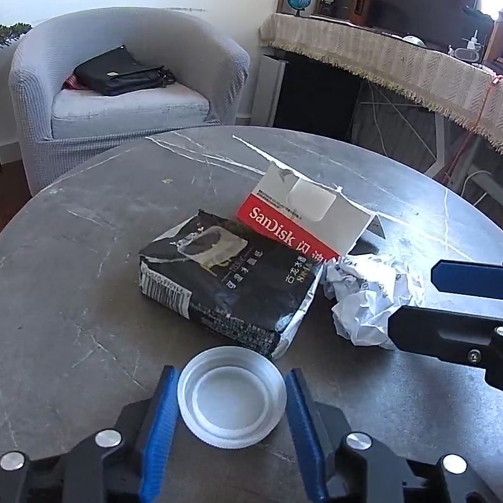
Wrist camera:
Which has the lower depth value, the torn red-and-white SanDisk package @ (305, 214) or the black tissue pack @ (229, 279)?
black tissue pack
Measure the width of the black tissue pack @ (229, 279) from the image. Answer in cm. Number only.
7.6
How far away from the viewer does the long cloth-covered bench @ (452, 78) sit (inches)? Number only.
24.3
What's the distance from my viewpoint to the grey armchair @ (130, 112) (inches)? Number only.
32.6
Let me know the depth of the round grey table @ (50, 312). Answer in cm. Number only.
14.4
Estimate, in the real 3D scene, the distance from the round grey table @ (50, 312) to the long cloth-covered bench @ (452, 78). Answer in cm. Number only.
102.0
